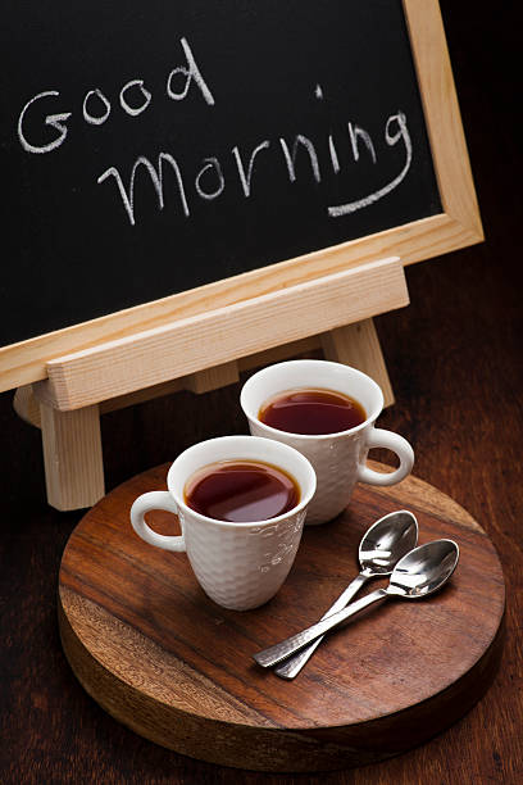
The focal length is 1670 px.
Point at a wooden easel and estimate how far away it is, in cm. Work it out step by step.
Position in the image: (203, 362)
Opposite edges: (41, 431), (403, 281)
Apparent span = √((403 - 41)² + (431 - 281)²) = 392 px
True span ≈ 22.9 cm
Distance = focal length · true span / apparent span = 1670 · 22.9 / 392 = 97.6 cm
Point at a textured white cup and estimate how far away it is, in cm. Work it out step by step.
Position in the image: (223, 541)
Opposite edges: (208, 440), (255, 607)
Apparent span = √((255 - 208)² + (607 - 440)²) = 173 px
True span ≈ 8.6 cm
Distance = focal length · true span / apparent span = 1670 · 8.6 / 173 = 83.0 cm
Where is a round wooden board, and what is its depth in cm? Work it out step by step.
Position in the image: (213, 645)
Opposite edges: (63, 634), (501, 645)
Apparent span = √((501 - 63)² + (645 - 634)²) = 438 px
True span ≈ 21.8 cm
Distance = focal length · true span / apparent span = 1670 · 21.8 / 438 = 83.1 cm
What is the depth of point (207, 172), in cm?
95.8
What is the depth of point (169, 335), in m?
0.952
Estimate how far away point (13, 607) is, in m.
0.919
